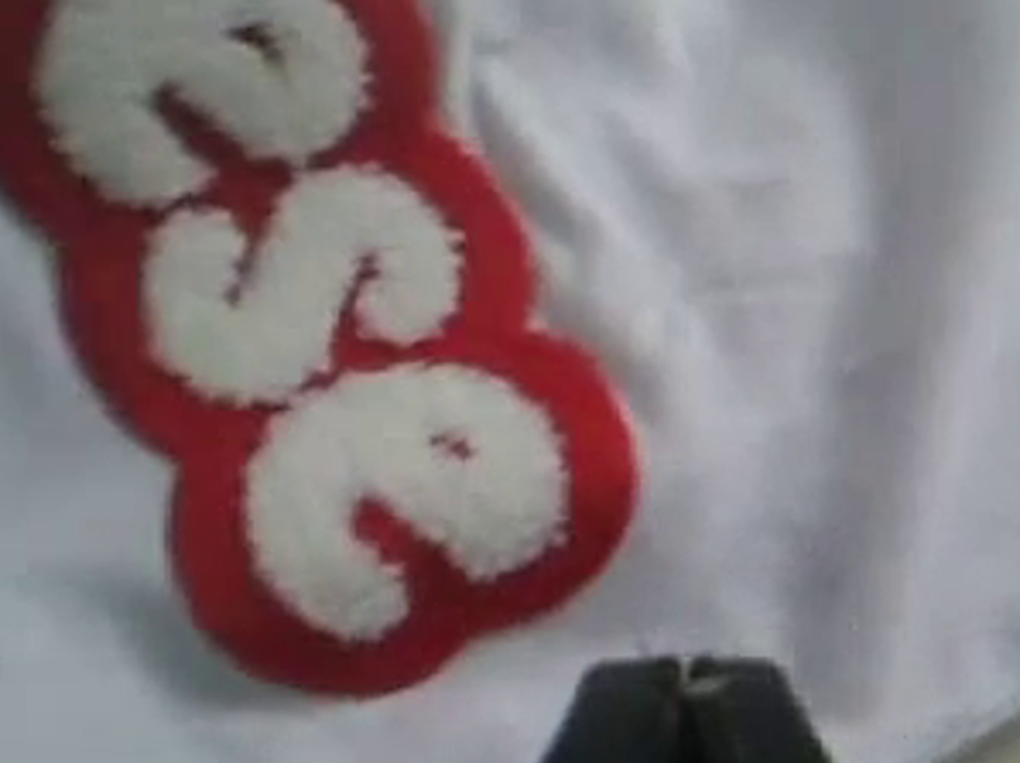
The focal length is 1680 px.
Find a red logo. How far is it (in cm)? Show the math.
Position in the image: (186, 35)
Edge pixels: (62, 295), (441, 118)
Apparent size = √((441 - 62)² + (295 - 118)²) = 418 px
Actual size ≈ 6.1 cm
Depth = focal length · actual size / apparent size = 1680 · 6.1 / 418 = 24.5 cm
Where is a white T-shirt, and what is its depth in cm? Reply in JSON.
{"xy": [474, 155], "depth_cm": 25.6}
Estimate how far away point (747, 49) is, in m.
0.270
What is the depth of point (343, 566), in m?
0.240
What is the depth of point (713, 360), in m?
0.259
